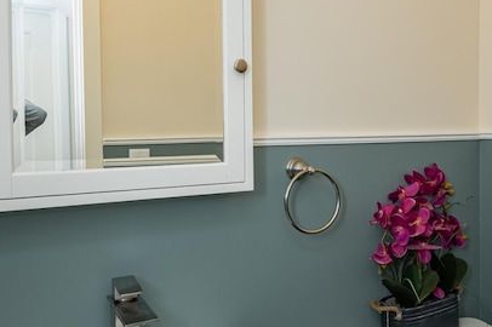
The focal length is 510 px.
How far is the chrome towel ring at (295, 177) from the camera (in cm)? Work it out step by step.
Opposite edges: (301, 158), (301, 234)
Real size ~ 19.2 cm
Size in pixels = 234 - 158 = 76 px
Distance from the camera = focal length * real size / size in pixels = 510 * 19.2 / 76 = 128.8 cm
